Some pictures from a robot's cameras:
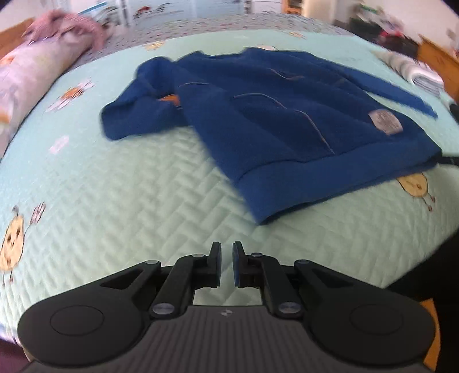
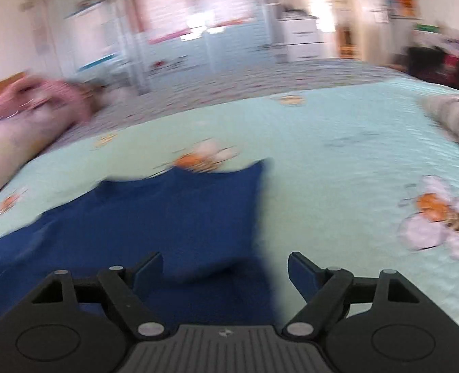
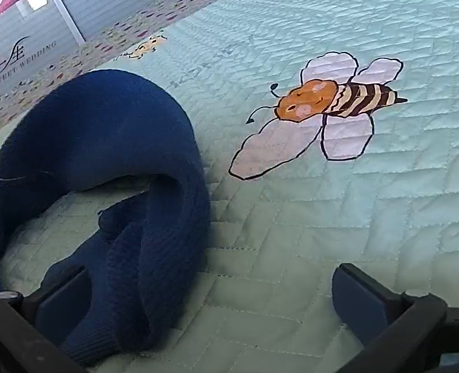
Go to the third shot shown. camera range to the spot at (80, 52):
116.1 centimetres.
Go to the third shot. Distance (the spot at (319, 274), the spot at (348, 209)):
3.5 centimetres.
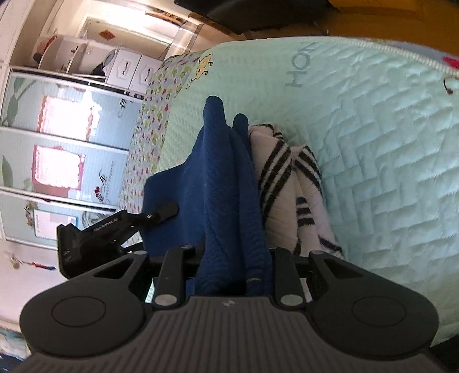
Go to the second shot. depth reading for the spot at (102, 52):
193.9 centimetres.
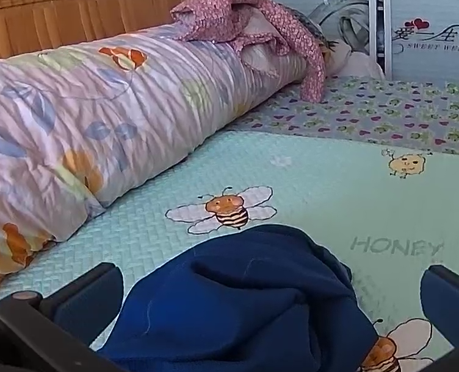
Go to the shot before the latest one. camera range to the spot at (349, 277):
7.0 centimetres.
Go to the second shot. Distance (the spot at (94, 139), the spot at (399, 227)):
79.4 centimetres.
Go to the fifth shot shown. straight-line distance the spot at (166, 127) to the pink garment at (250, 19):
48.7 centimetres.
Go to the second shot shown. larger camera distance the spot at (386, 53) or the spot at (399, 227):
The spot at (386, 53).
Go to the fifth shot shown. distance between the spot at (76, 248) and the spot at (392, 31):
209.5 centimetres.
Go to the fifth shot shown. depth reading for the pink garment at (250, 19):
118.3 centimetres.
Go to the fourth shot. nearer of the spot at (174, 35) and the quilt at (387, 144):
The quilt at (387, 144).
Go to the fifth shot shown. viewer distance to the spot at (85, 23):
128.9 centimetres.
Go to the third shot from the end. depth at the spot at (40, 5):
200.7 centimetres.
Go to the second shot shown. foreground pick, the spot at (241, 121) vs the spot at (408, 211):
The spot at (408, 211).
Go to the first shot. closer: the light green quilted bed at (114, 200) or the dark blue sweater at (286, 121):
The light green quilted bed.
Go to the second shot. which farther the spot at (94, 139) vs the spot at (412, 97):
The spot at (94, 139).
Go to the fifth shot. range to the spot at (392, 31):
220.8 centimetres.
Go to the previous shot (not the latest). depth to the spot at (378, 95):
12.6 centimetres.
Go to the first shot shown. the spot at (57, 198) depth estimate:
22.6 centimetres.
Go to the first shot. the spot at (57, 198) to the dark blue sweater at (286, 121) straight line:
32.6 centimetres.
